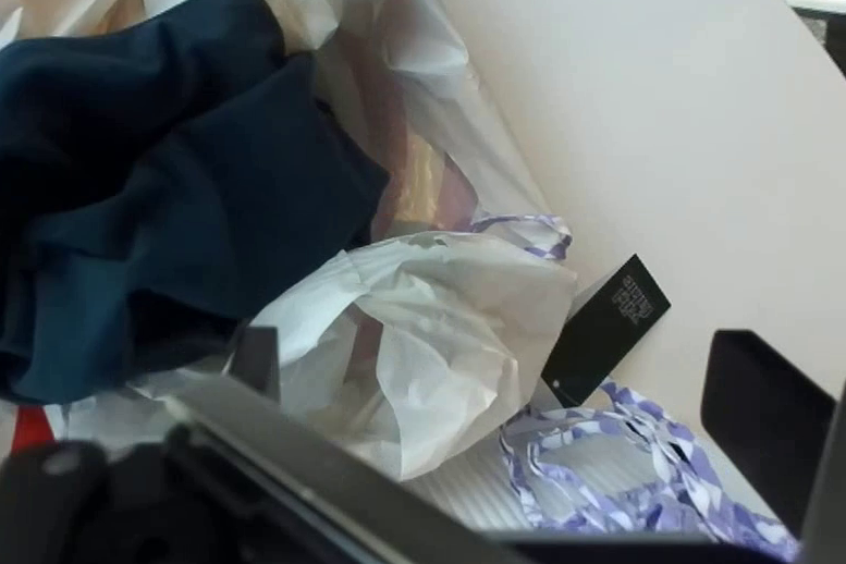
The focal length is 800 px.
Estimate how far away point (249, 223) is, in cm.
32.7
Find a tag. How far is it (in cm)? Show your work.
Location: (610, 330)
Endpoints: (552, 386), (650, 276)
Size in the image = √((650 − 552)² + (386 − 276)²) = 147 px
Physical size ≈ 8.6 cm
Depth = focal length × physical size / size in the image = 800 × 8.6 / 147 = 46.8 cm
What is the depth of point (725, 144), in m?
0.464
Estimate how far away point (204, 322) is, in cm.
32.7
